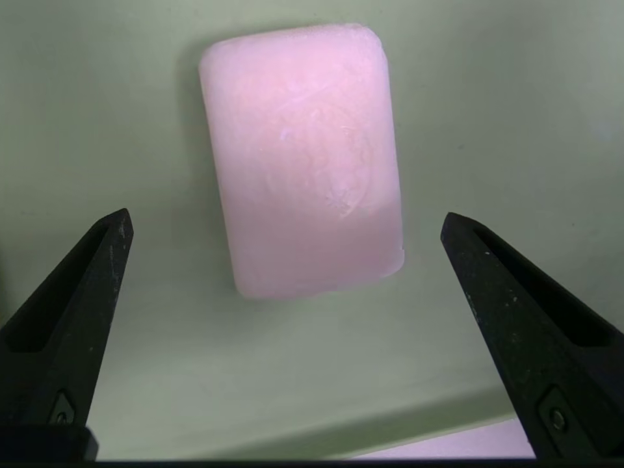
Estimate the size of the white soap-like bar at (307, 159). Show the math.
Actual size ≈ 8.5 cm
Edges: (287, 30), (329, 291)
Apparent size = √((329 − 287)² + (291 − 30)²) = 264 px
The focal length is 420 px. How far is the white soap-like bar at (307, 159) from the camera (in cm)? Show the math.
Depth = focal length × actual size ÷ apparent size = 420 × 8.5 ÷ 264 = 13.5 cm
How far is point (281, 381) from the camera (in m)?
0.178
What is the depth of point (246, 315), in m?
0.172
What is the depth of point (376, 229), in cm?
14.0
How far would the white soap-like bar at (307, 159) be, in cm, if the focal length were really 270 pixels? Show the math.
Depth = focal length × actual size ÷ apparent size = 270 × 8.5 ÷ 264 = 8.7 cm
